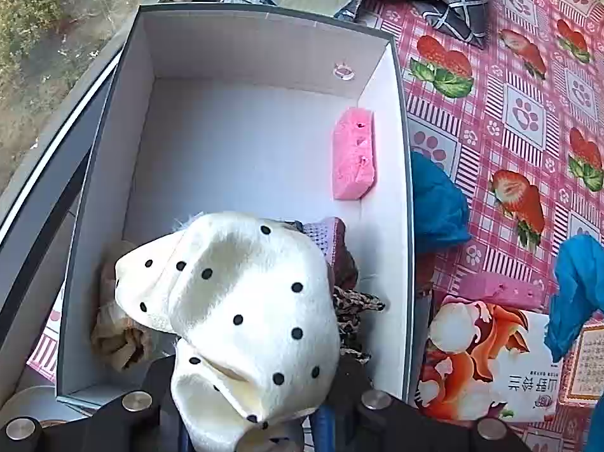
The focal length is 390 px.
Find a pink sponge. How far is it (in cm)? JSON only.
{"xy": [353, 172], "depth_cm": 29.6}
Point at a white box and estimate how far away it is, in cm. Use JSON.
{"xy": [226, 103], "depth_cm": 34.7}
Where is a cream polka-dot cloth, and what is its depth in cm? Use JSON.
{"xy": [240, 287], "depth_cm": 8.0}
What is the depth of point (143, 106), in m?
0.326
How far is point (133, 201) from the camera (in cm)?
31.7
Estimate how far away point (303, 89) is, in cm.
35.5
